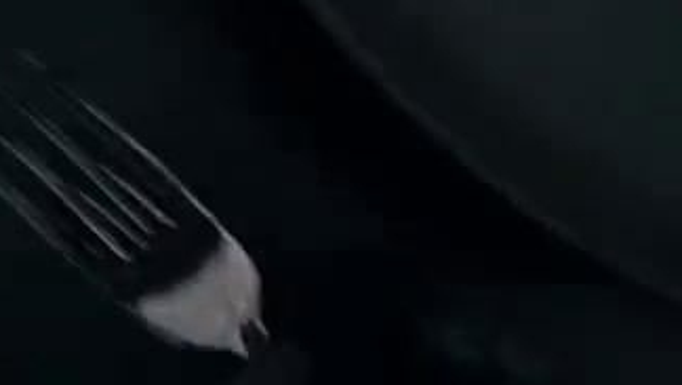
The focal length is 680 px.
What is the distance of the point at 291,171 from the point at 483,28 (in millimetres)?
45

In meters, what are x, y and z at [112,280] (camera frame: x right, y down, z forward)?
(-0.041, 0.016, 0.121)

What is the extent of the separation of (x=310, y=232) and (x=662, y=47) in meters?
0.079

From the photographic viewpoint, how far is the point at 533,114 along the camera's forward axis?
0.130 metres

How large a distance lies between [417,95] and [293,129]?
0.024 m

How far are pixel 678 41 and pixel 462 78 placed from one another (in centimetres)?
4.7

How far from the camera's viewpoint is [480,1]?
130 mm

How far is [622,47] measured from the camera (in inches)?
5.29

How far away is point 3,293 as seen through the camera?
0.117 m

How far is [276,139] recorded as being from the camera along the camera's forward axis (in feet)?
0.418

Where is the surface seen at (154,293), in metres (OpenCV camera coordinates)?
(-0.033, 0.018, 0.122)

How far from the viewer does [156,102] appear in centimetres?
12.3

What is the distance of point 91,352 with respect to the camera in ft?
0.392

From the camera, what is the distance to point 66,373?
0.118 metres

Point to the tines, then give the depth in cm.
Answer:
(116,209), 12.1 cm
